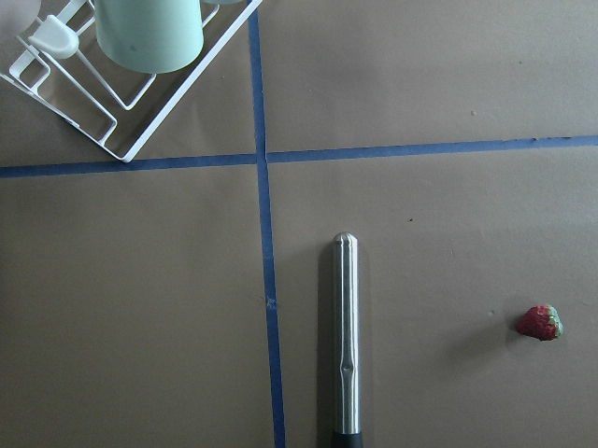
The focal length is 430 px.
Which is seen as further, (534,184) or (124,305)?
(534,184)

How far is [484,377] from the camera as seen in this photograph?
399mm

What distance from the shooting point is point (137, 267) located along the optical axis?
0.387m

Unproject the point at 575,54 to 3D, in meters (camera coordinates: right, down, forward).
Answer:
(0.271, -0.170, 0.425)

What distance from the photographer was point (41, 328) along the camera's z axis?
1.243 feet

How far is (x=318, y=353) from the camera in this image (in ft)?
1.285

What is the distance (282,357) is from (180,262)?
0.125 meters

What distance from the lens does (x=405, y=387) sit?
1.294 feet

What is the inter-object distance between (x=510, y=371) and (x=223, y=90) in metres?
0.372

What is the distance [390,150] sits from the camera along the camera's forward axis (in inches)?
16.10

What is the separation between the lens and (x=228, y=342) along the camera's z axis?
38.8 cm

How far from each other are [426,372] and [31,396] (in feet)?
1.145

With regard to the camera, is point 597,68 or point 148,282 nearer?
point 148,282

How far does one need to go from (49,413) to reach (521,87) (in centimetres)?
52.6

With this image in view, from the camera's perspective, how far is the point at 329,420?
15.28 inches

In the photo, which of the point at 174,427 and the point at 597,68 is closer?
the point at 174,427

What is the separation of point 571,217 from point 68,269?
1.532 ft

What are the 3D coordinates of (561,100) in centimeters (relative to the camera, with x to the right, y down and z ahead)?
(25.5, -12.3, 42.2)

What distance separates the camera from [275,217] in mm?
398

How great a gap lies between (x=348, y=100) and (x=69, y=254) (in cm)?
28.9

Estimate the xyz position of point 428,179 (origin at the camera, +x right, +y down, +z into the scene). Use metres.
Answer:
(0.121, -0.044, 0.409)
